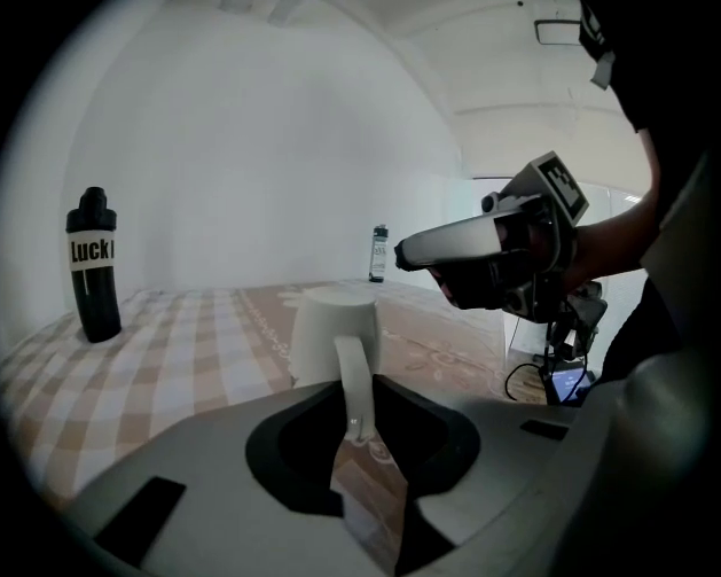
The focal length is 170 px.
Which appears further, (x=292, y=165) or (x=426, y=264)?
(x=292, y=165)

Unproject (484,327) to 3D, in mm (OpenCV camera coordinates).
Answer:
(278, 88, 335)

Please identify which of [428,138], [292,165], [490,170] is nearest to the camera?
[292,165]

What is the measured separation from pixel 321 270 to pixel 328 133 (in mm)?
572

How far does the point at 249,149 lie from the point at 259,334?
1.816 ft

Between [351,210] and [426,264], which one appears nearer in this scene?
[426,264]

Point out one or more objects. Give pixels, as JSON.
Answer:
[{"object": "clear bottle", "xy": [378, 254]}, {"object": "cup", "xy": [328, 324]}]

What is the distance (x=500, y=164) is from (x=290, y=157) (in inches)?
110.99

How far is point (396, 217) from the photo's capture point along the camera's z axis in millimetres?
983

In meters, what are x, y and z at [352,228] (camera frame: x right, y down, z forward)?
(-0.037, -0.273, 0.764)

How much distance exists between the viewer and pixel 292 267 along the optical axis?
599 mm

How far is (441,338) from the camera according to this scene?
274 mm

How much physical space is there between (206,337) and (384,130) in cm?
117.0

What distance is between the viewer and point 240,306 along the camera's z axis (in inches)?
12.76

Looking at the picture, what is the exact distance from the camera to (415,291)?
662 millimetres

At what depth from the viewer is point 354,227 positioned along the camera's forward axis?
77.2cm

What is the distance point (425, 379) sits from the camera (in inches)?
6.81

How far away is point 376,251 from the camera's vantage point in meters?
0.772
